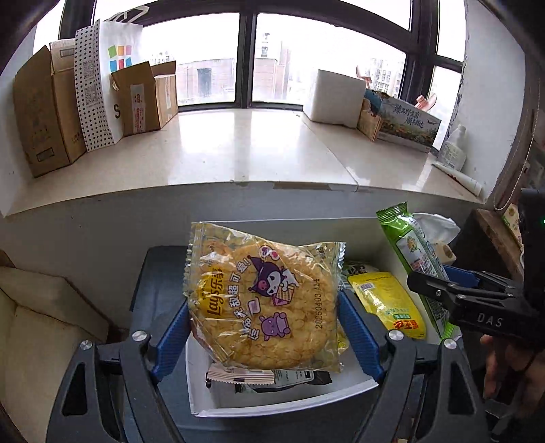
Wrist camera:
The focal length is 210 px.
### distance from camera to point x=347, y=384?
Approximately 21.0 centimetres.

### Depth to point x=306, y=116, please.
Approximately 63.4 centimetres.

### Figure out the depth difference between point x=232, y=72 and the closer point x=204, y=257
Approximately 47.7 centimetres.

### What is the depth value of point x=247, y=235?
Approximately 12.1 centimetres.

### is point x=193, y=391 further away than 20 centimetres from cam
Write 1 for yes and 0 for no.
0

### What distance separates point x=253, y=195 from the camera?
Approximately 30.9 centimetres.

